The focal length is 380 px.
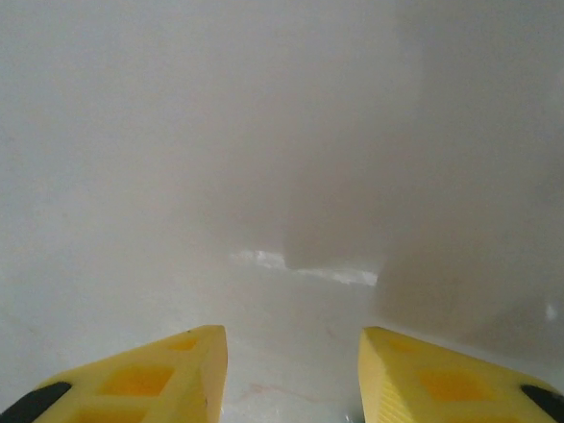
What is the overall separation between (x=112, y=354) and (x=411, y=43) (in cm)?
15.9

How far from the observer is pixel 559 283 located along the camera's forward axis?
0.252 ft

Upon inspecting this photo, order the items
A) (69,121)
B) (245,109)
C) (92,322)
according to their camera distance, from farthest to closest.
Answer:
(92,322) > (69,121) > (245,109)

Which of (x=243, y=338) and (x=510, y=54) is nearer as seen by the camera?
(x=510, y=54)

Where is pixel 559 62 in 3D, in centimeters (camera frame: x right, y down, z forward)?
(4.7, -2.5, 6.2)

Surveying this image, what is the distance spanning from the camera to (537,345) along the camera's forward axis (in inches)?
3.31

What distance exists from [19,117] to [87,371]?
0.093 m

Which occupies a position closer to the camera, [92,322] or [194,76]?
[194,76]

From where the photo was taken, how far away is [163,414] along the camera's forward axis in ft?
0.182

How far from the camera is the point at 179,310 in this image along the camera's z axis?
0.129 meters

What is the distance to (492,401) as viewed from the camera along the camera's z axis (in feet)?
0.194

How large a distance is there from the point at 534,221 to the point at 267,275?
6.5cm

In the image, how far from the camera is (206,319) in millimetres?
125

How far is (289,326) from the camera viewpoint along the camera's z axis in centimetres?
11.1

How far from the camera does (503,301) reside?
0.272 ft

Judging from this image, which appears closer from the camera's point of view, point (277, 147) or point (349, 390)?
point (277, 147)

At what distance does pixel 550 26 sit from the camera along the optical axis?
61mm

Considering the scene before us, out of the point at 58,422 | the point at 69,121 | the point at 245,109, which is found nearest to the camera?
the point at 58,422

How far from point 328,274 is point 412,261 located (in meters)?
0.022

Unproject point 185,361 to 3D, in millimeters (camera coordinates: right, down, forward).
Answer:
(-18, 28, 72)

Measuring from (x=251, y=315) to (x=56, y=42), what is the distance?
0.095 m

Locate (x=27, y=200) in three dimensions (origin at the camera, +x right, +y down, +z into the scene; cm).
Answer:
(-9.3, -0.4, 13.7)
